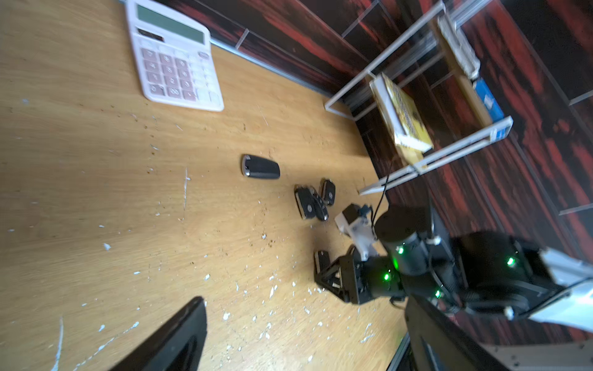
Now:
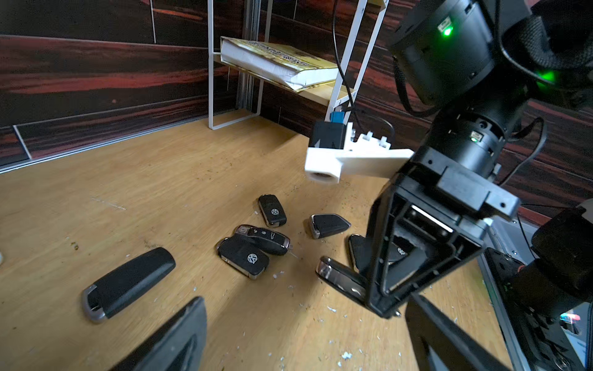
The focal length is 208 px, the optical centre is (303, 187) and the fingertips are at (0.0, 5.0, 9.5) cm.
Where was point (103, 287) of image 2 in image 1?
[252, 161]
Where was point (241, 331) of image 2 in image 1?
[287, 235]
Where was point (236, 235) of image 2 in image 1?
[307, 189]
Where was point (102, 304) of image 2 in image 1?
[249, 168]
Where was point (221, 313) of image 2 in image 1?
[284, 218]
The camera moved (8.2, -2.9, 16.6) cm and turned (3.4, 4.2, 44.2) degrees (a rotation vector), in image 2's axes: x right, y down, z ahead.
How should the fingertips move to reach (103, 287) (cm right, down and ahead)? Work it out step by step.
Same point in image 1: (252, 161)
Lens distortion: small
With the camera's turn undone = (252, 161) rotated by (-3.4, -4.2, -44.2) degrees = (238, 221)
Parallax in x = 238 - 103 = 135 px
Pixels from centre = 238 - 303 = -65 px
Depth = (focal length × move right - pixels from centre × move ahead) / parallax = (208 × 8.2 - (-65) × 16.6) / 135 = (1705.6 - (-1079)) / 135 = 2784.6 / 135 = 20.6 cm
Right of the camera ≈ -20.0 cm
Down from the camera ≈ 9.3 cm
Offset = (right, down, depth) - fingertips = (-20.0, 9.3, 20.6) - (0.0, 5.0, 9.5) = (-20.0, 4.3, 11.1) cm
Would closing now pinch that exact spot? no
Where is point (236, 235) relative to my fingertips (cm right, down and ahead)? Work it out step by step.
Same point in image 1: (307, 189)
Lens distortion: small
With the camera's turn undone = (307, 189) rotated by (-3.4, -4.2, -44.2) degrees = (298, 202)
Parallax in x = 298 - 236 = 62 px
Pixels from centre = 298 - 303 = -5 px
Depth = (focal length × move right - pixels from centre × move ahead) / parallax = (208 × 8.2 - (-5) × 16.6) / 62 = (1705.6 - (-83)) / 62 = 1788.6 / 62 = 28.8 cm
Right of the camera ≈ -9.3 cm
Down from the camera ≈ 6.2 cm
Offset = (right, down, depth) - fingertips = (-9.3, 6.2, 28.8) - (0.0, 5.0, 9.5) = (-9.3, 1.2, 19.3) cm
Would closing now pinch that exact spot? no
